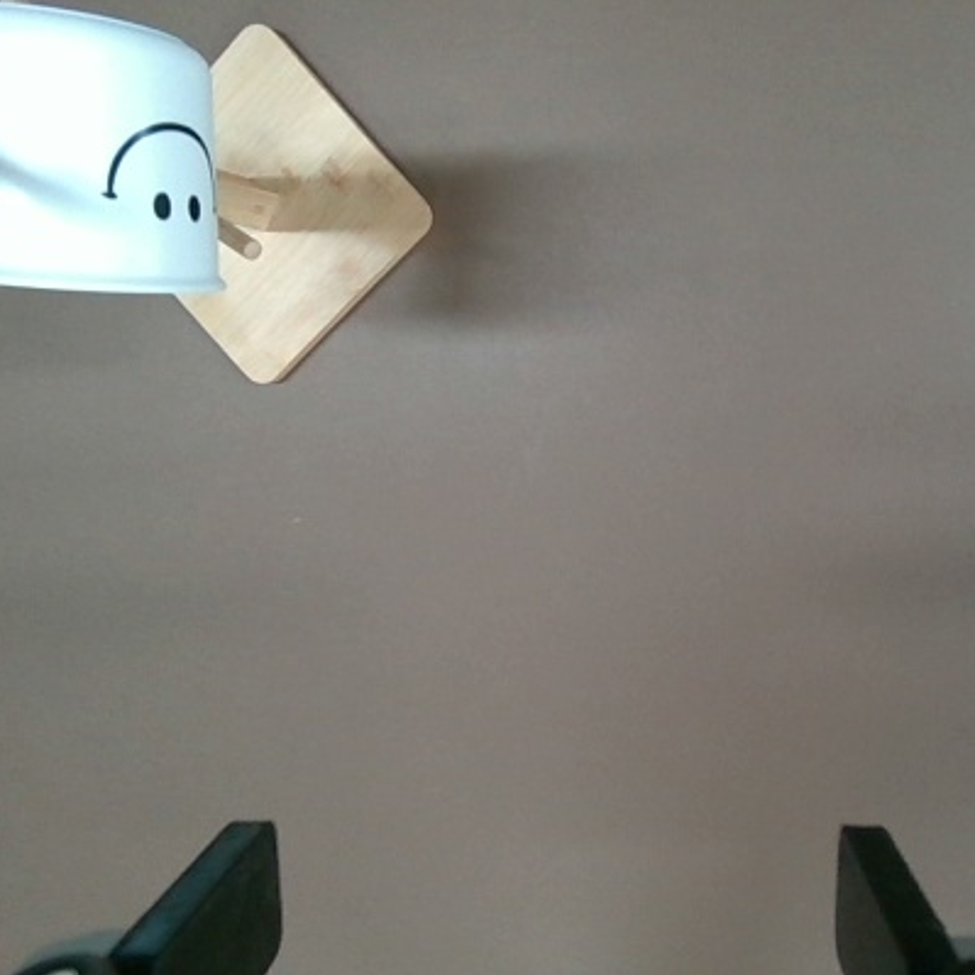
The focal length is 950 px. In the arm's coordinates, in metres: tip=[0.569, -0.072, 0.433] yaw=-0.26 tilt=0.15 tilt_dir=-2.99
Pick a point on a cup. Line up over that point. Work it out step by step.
Cup: at (76, 111)
Going straight down, the gripper lands at: (699, 513)
Gap right in the image ≈ -0.180 m
Gap up in the image ≈ 0.175 m
Image right, in the arm's axes = (cos(yaw), sin(yaw)) = (cos(-0.26), sin(-0.26)) = (0.966, -0.257)
Image up, in the arm's axes = (-sin(yaw), cos(yaw)) = (0.257, 0.966)
Move = gap right * image right + gap up * image up = -0.180 * (0.966, -0.257) + 0.175 * (0.257, 0.966) = (-0.129, 0.215) m
New position = tip + move = (0.569, -0.072) + (-0.129, 0.215) = (0.440, 0.143) m
Distance to move = sqrt((-0.129)^2 + 0.215^2) = 0.251 m
Lined up already (within 0.02 m)? 0.251 >= 0.02, so no
